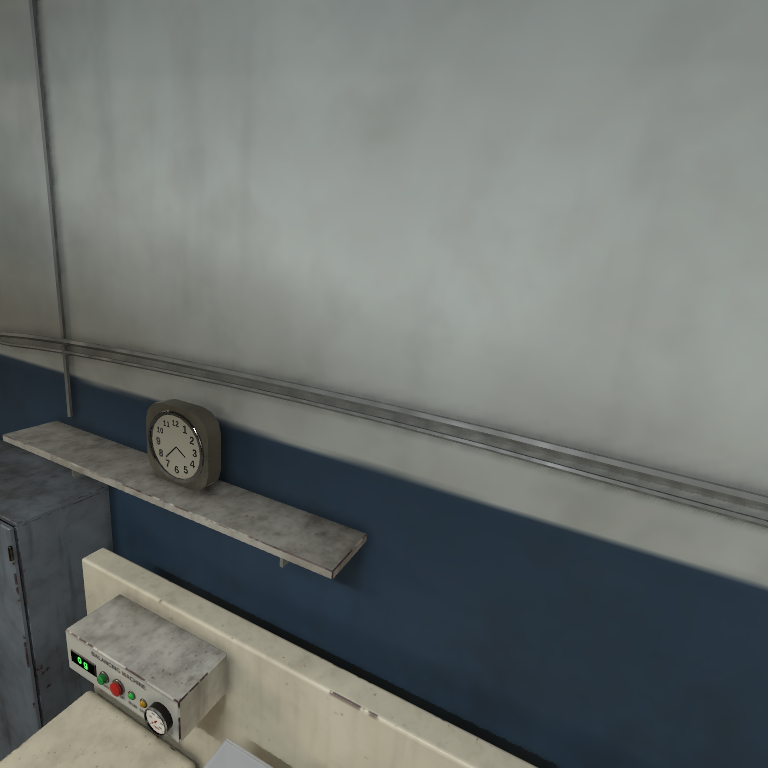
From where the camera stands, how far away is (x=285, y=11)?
1.006 meters

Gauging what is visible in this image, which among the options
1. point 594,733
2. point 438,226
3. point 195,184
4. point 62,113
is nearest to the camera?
point 438,226

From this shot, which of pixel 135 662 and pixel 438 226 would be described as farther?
pixel 135 662

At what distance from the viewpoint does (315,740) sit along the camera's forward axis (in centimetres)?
104.9

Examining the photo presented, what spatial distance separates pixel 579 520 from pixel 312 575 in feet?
2.555

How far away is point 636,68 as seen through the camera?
764 millimetres

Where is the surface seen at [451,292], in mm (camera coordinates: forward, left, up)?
(977, -148, 200)

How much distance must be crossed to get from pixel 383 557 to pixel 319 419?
0.409m

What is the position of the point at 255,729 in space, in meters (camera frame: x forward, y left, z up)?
(1.137, 0.328, -0.881)

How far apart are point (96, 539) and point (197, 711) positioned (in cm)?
88.6

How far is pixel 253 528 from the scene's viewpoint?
46.34 inches

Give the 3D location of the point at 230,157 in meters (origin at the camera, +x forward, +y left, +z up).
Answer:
(1.146, 0.395, 0.582)

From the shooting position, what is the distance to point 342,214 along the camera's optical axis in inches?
41.24

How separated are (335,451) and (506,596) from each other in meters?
0.551

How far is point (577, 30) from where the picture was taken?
78.8 cm

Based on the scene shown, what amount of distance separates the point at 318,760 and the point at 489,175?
1.374 m

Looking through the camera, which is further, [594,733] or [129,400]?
[129,400]

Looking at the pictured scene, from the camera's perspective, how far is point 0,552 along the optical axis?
1430mm

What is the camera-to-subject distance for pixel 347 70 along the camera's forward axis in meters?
0.974

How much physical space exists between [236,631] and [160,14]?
5.219 feet

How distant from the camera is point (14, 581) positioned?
1430mm

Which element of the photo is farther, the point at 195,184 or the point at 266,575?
the point at 266,575

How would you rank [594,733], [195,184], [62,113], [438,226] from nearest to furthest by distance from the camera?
[438,226] < [594,733] < [195,184] < [62,113]
